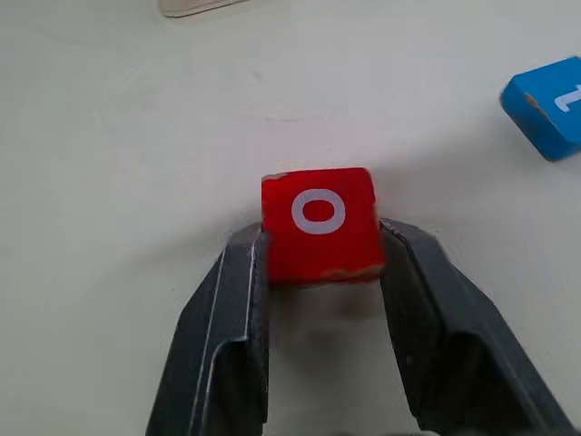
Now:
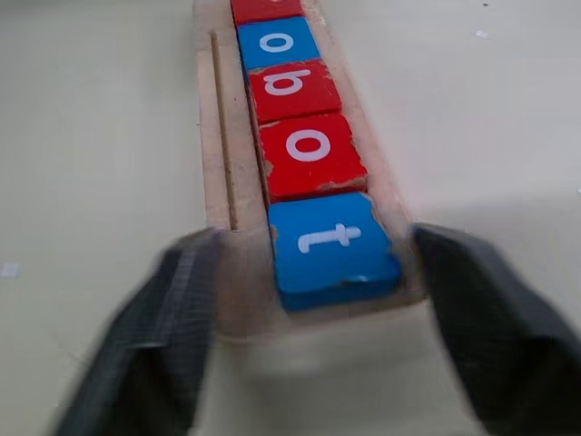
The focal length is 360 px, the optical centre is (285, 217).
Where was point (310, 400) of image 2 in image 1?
[220, 25]
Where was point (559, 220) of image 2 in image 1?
out of view
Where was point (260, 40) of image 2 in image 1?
out of view
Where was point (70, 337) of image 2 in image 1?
[52, 30]
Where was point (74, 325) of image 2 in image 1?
[53, 24]
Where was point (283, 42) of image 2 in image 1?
out of view
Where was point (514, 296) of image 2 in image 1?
on the gripper
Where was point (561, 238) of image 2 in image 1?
out of view
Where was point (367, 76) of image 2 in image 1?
out of view
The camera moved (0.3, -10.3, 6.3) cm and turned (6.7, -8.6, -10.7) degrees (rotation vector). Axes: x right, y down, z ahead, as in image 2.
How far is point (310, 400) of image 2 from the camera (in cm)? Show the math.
Match in image 1: (220, 25)
Lens distortion: small
Corrected for the turn = (220, 25) rotated by (-6.7, 8.6, 10.7) degrees = (307, 74)
Shift in y = 74 − 400 = -326 px
Pixels from centre = 74 − 217 = -143 px
Depth = (focal length × move down − pixels from centre × move ahead) ÷ shift = (360 × (-10.3) − (-143) × 6.3) ÷ (-326) = (-3708 − (-900.9)) ÷ (-326) = -2807.1 ÷ (-326) = 8.6 cm
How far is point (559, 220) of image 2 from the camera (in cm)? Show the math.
Match in image 1: out of view, so can't triangulate
Depth ≈ 10.7 cm
